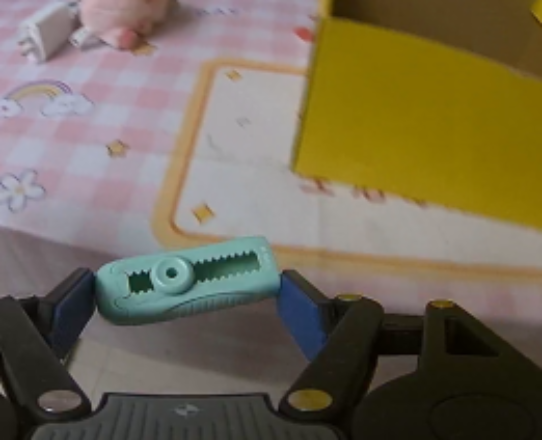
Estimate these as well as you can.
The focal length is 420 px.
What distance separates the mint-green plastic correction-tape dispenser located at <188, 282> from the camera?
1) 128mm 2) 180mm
1
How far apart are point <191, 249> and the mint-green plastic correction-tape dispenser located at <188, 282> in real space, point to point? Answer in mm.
13mm
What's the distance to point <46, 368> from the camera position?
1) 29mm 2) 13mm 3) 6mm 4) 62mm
4
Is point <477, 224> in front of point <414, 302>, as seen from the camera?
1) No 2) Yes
1
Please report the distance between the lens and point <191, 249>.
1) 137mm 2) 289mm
1
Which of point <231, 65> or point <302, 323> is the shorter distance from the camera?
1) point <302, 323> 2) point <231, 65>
1
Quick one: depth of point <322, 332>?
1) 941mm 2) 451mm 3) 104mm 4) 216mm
3
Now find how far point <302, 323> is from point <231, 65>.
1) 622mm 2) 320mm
2
